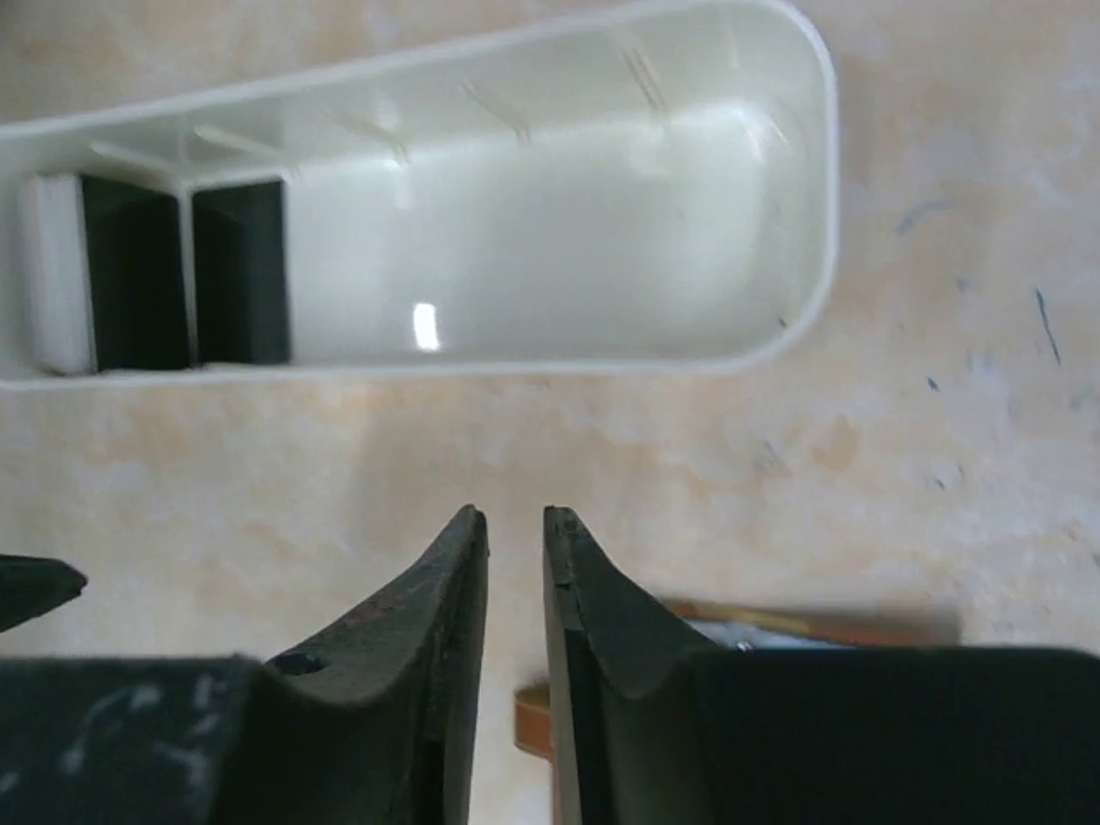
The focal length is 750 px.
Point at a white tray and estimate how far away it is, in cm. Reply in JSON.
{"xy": [564, 179], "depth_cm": 29.4}
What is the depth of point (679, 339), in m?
0.283
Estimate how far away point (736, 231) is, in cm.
27.4
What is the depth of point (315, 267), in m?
0.335
